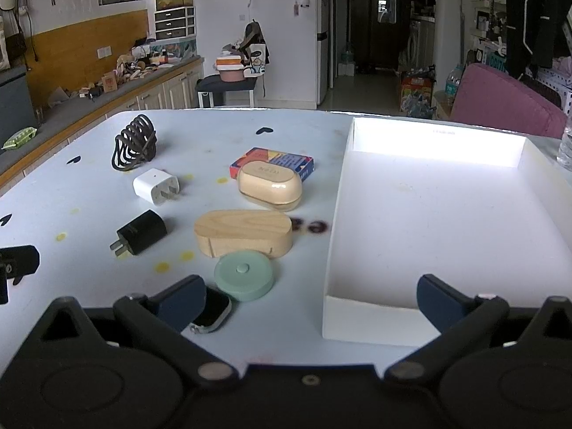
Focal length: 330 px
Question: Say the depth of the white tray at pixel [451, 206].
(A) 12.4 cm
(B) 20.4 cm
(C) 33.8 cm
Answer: C

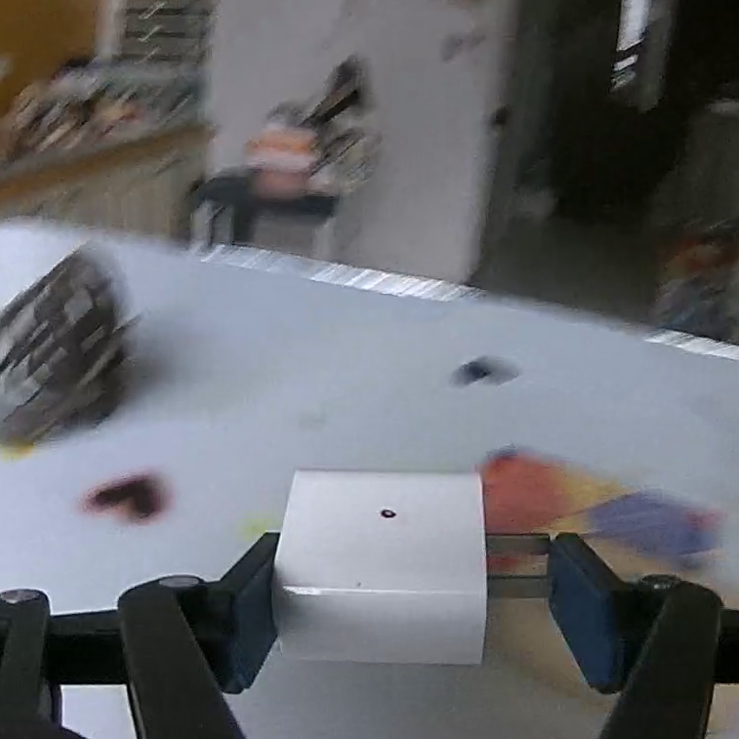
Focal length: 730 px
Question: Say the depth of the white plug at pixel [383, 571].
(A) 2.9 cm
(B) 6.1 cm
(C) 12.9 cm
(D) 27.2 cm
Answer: C

